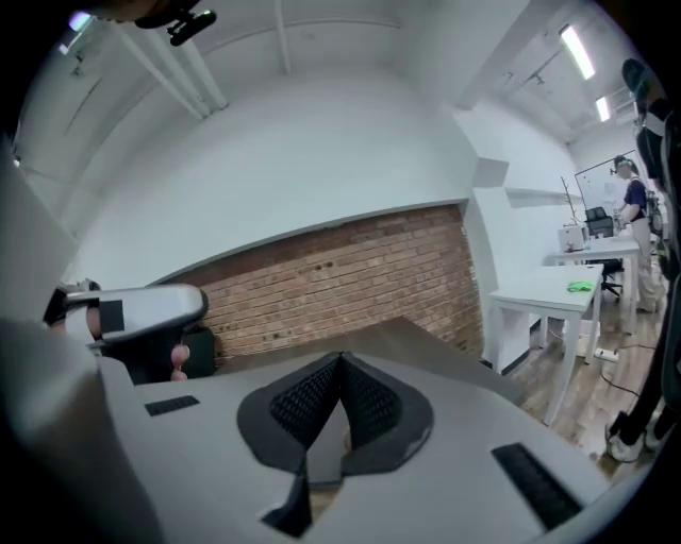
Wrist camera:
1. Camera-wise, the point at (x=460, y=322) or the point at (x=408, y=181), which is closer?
point at (x=408, y=181)
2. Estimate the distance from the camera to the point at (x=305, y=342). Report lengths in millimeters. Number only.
937
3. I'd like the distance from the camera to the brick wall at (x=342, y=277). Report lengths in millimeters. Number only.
952
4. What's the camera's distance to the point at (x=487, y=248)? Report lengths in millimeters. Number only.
827
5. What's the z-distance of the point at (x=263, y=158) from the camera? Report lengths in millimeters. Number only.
813
